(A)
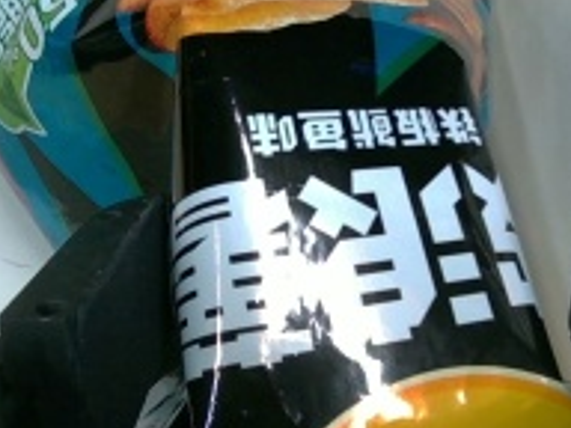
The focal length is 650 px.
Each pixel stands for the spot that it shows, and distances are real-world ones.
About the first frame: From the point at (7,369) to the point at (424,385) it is forty-five millimetres.
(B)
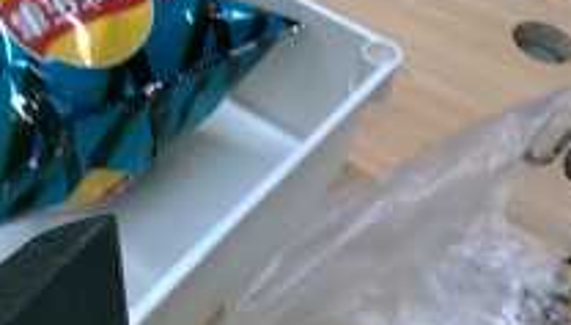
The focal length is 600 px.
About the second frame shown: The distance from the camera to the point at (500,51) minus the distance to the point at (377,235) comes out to one hundred eighty-nine millimetres.
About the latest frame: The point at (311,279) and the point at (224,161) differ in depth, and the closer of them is the point at (311,279).
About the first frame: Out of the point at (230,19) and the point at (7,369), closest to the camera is the point at (7,369).
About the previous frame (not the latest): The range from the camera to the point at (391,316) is seventy-eight millimetres.
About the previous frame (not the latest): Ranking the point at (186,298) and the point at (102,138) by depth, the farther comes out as the point at (102,138).
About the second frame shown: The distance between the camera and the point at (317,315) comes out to two hundred forty millimetres.
